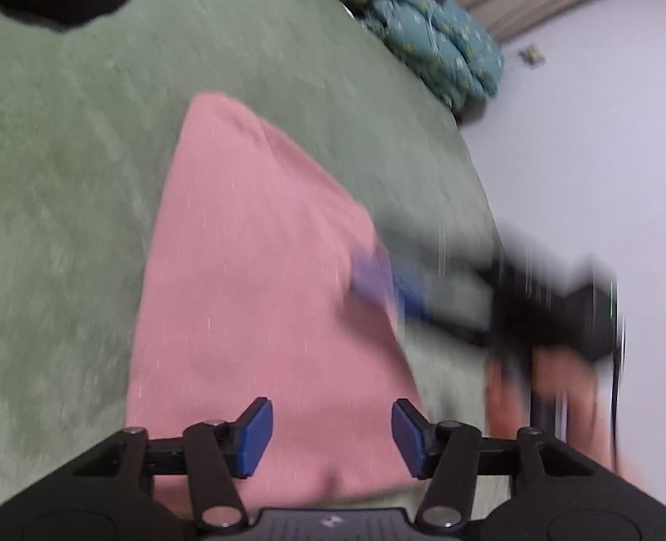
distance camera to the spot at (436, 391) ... 34.5 cm.
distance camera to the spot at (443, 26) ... 116.9 cm.
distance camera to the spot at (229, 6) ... 36.7 cm.
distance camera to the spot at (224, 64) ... 29.5 cm.
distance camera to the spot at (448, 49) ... 120.7 cm.
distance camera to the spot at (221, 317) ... 18.9 cm.
